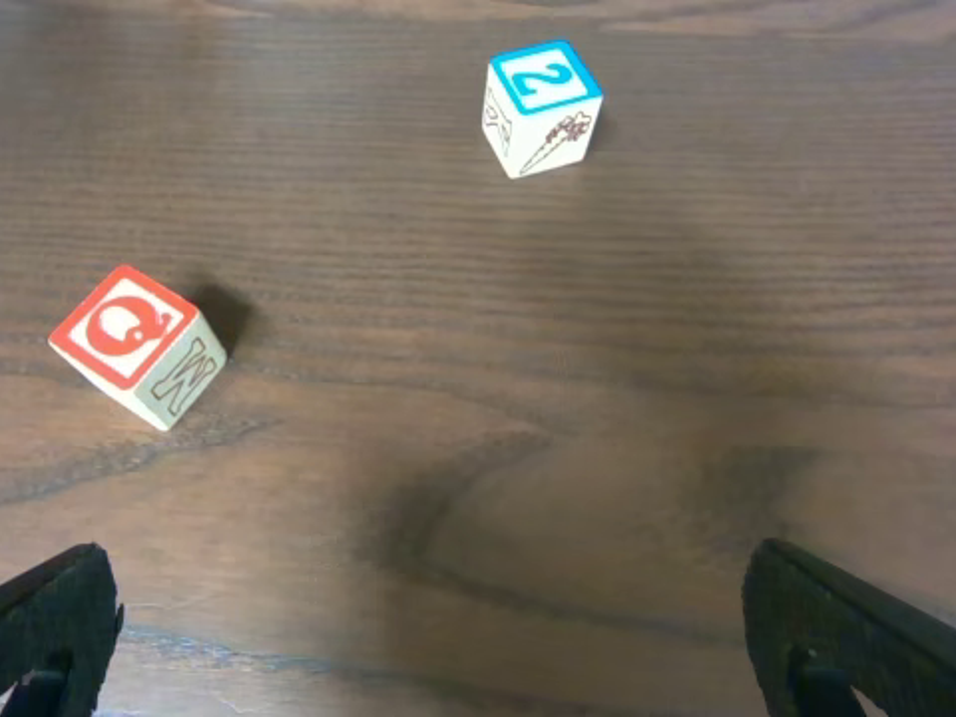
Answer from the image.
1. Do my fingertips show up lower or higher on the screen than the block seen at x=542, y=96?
lower
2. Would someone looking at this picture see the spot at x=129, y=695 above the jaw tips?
no
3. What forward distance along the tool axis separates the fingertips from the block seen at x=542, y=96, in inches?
6.0 in
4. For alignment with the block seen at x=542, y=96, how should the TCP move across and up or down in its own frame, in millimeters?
right: 39 mm; up: 61 mm
